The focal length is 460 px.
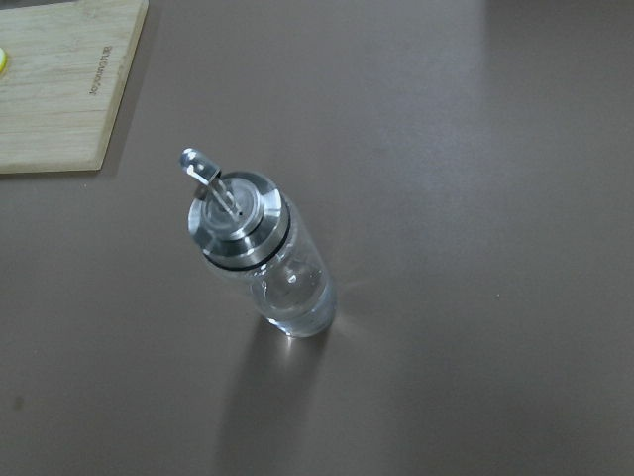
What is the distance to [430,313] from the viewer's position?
1.187 feet

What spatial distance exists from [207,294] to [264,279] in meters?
0.145

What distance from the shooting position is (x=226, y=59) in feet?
1.656

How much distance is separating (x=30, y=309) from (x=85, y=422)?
124mm

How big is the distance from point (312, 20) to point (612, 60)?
0.301 metres

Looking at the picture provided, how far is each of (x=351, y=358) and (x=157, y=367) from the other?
0.533 ft

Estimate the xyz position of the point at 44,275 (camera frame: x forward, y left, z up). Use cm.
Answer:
(43.6, 26.2, -3.7)

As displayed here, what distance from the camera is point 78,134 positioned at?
0.478 metres

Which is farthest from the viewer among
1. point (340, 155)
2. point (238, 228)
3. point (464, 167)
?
point (340, 155)

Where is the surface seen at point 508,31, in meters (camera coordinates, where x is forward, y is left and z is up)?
(0.454, -0.189, 0.204)

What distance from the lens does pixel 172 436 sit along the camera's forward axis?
35.8 cm

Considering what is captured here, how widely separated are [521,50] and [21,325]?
538 mm

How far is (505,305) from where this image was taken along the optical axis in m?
0.355

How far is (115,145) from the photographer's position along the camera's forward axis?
0.485 m

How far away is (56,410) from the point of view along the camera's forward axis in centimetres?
38.2

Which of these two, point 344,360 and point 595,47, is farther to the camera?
point 595,47

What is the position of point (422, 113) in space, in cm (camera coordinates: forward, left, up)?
(43.4, -9.9, 11.6)

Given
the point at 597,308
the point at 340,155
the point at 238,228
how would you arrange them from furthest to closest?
the point at 340,155, the point at 597,308, the point at 238,228

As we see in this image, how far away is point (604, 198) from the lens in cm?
37.4

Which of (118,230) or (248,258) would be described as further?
(118,230)

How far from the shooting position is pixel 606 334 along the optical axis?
1.098ft

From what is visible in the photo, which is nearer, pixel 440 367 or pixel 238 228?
pixel 238 228

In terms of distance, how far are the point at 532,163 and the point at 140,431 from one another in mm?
395
